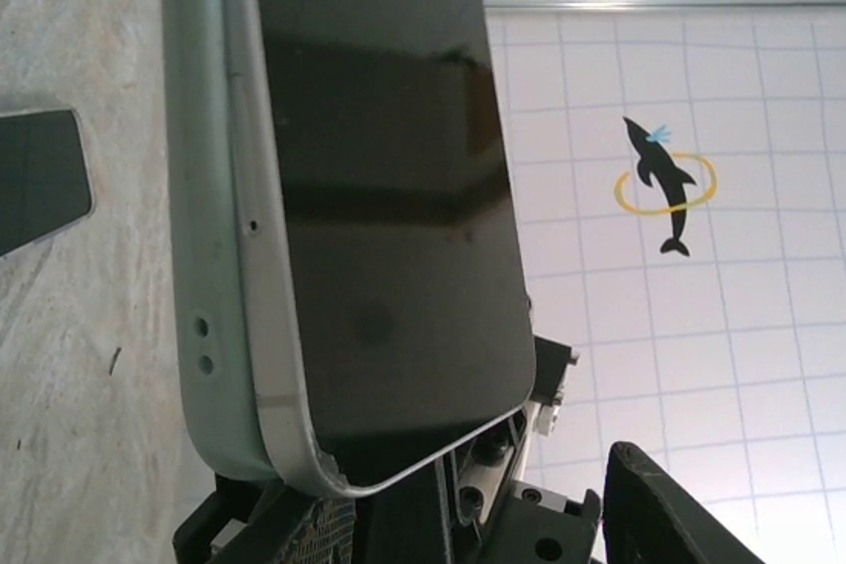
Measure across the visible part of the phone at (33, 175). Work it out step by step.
True span ≈ 7.3 cm
Opposite edges: (28, 112), (38, 239)
Span in pixels = √((38 − 28)² + (239 − 112)²) = 127 px
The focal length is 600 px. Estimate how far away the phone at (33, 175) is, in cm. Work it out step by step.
Depth = focal length × true span ÷ span in pixels = 600 × 7.3 ÷ 127 = 34.5 cm
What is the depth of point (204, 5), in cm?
7.2
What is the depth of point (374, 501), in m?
0.122
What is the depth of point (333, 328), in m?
0.076
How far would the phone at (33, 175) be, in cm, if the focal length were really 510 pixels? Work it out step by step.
Depth = focal length × true span ÷ span in pixels = 510 × 7.3 ÷ 127 = 29.3 cm
